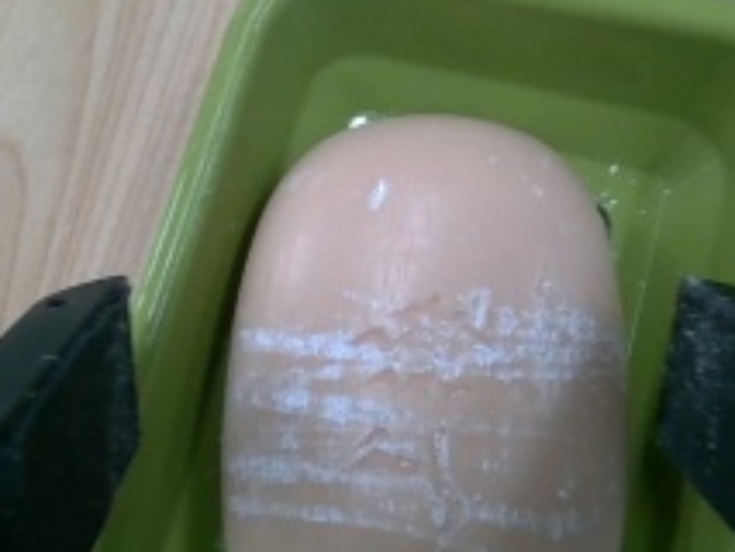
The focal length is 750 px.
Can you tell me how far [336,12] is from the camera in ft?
0.40

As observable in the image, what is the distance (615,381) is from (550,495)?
0.67 inches

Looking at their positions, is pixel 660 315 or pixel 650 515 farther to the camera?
pixel 660 315

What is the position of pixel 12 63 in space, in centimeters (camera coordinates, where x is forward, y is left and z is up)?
(16.2, 7.8, 4.6)

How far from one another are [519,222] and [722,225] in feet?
0.17

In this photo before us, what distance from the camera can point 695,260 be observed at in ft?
0.42

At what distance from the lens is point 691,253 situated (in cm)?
13.0

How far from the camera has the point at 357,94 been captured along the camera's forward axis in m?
0.14

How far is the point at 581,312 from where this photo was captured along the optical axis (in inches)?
3.58

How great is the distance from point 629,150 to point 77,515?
0.352 feet

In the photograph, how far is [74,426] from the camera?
75 millimetres

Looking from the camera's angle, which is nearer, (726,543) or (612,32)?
(726,543)

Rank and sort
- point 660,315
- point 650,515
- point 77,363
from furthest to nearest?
point 660,315 → point 650,515 → point 77,363

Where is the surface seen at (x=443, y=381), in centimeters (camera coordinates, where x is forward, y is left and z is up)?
(8.6, -0.9, -1.2)

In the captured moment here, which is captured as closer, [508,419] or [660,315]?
[508,419]

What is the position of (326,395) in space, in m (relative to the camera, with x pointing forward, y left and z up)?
(0.088, 0.005, -0.014)

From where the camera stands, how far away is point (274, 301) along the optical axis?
3.64 inches

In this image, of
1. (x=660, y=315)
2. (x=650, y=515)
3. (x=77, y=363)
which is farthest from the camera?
(x=660, y=315)

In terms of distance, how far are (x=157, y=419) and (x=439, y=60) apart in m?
0.08

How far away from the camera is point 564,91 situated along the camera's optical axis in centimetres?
13.1

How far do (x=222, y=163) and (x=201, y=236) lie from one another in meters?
0.01

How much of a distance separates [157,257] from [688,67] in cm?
8.6

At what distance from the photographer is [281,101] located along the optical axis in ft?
0.41
